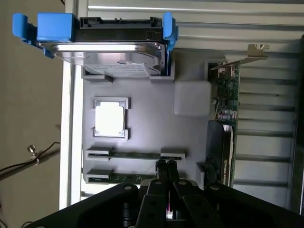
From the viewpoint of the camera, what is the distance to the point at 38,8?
3.849ft

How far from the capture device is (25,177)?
1223 mm

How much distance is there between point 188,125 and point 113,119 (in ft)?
0.37

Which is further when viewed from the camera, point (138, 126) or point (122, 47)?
point (138, 126)

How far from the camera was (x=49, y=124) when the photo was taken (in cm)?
119.5

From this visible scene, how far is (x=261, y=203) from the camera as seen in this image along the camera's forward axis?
0.283 ft

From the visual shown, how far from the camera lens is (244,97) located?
0.936ft

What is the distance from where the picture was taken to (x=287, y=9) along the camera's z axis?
0.899 ft

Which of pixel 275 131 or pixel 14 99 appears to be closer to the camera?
pixel 275 131

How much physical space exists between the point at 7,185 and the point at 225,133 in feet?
5.04

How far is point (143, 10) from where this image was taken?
29.0 cm

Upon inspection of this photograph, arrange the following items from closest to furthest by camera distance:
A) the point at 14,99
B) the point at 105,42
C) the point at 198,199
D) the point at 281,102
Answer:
the point at 198,199 → the point at 105,42 → the point at 281,102 → the point at 14,99

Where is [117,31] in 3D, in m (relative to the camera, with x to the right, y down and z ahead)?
(-0.025, -0.062, 0.137)

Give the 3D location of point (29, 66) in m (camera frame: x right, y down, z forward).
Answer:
(-0.791, -0.319, 1.195)

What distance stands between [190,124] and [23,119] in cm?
129.7

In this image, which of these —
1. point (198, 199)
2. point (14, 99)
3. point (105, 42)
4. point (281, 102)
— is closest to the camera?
point (198, 199)

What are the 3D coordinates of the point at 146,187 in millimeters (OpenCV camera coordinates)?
(-3, 44, 116)

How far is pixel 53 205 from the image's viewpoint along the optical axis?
1218 millimetres

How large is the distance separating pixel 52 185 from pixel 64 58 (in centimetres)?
129.0

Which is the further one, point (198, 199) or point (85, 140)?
point (85, 140)

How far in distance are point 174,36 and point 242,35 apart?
0.20 m

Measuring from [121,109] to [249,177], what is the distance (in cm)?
22.4

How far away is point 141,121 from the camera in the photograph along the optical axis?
28.7cm
